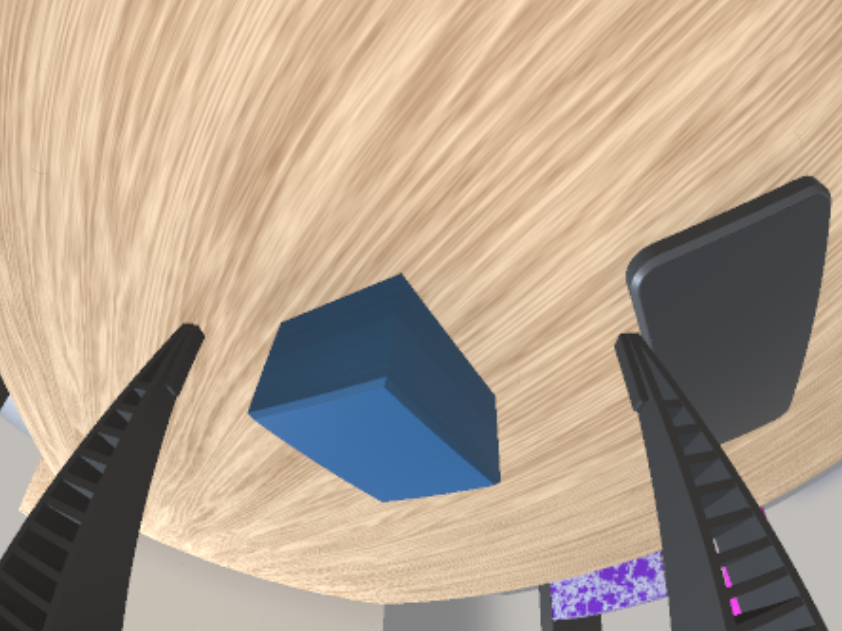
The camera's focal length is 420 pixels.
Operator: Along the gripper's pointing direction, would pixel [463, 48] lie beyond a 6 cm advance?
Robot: No
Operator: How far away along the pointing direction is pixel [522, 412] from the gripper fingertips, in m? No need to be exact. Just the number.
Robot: 0.02
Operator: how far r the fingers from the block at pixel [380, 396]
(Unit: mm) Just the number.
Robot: 13
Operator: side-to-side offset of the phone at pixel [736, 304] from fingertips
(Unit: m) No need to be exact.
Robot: 0.10 right
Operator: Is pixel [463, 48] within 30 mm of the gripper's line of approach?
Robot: No
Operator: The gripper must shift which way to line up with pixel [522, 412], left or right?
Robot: right
